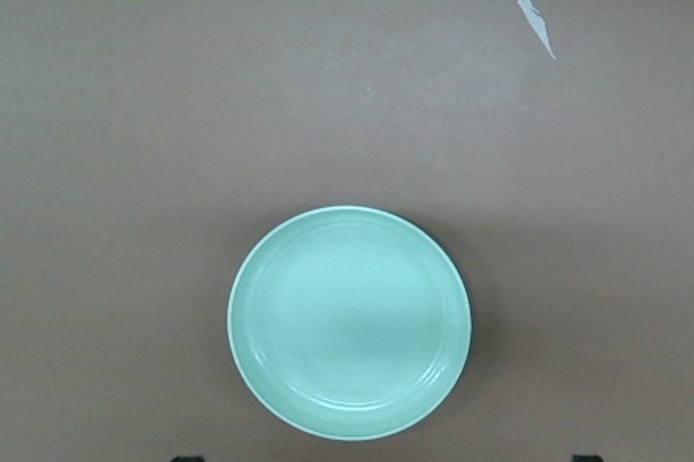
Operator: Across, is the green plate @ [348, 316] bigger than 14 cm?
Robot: Yes
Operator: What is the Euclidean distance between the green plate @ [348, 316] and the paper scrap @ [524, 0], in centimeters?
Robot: Around 29.3 cm
